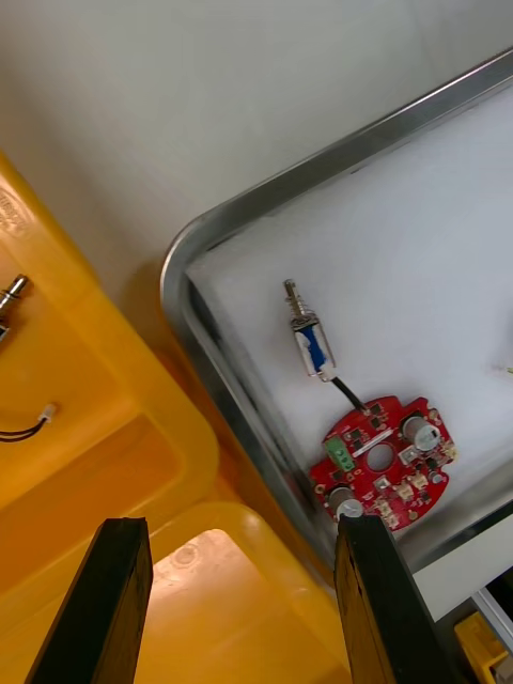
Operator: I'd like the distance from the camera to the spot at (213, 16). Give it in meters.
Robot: 0.184 m.
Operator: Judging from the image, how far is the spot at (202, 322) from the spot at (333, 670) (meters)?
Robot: I get 0.289 m.
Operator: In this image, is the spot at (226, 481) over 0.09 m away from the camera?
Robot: Yes.
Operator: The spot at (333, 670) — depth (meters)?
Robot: 0.307 m.
